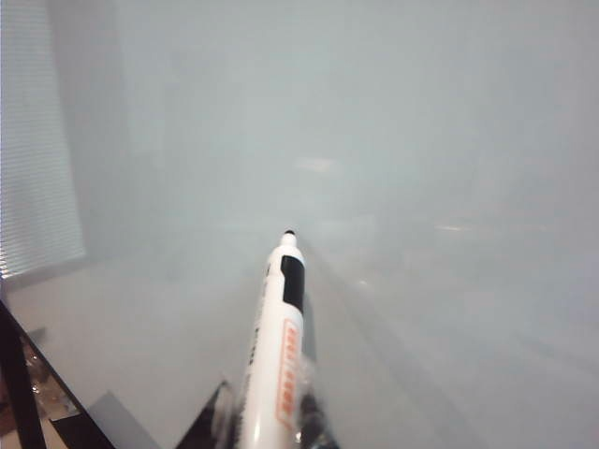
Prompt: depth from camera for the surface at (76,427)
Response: 503 millimeters

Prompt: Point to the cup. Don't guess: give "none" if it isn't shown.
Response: none

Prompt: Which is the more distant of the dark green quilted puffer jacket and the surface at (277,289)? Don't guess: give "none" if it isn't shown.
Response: none

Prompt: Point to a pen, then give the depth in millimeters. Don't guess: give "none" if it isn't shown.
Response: (279,346), 111 millimeters

